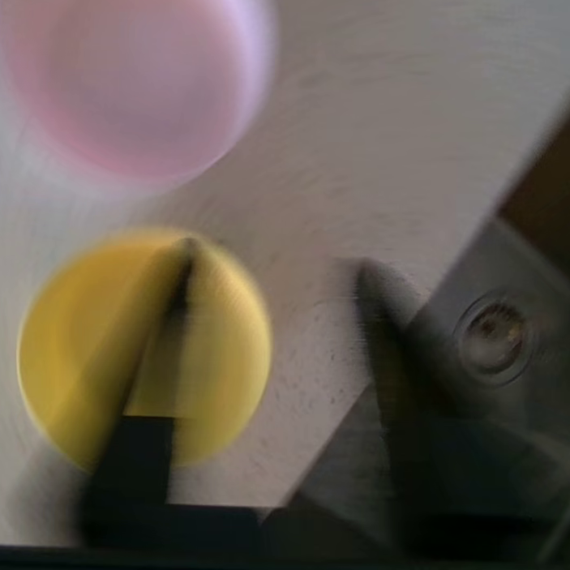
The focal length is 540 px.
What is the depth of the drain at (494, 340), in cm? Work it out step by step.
True size: about 10.4 cm
Opposite edges: (494, 298), (494, 384)
Size in the image = 384 - 298 = 86 px
Distance = focal length * true size / size in the image = 540 * 10.4 / 86 = 65.3 cm
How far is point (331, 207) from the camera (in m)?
0.319
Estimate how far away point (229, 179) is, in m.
0.301
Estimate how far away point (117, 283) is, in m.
0.291
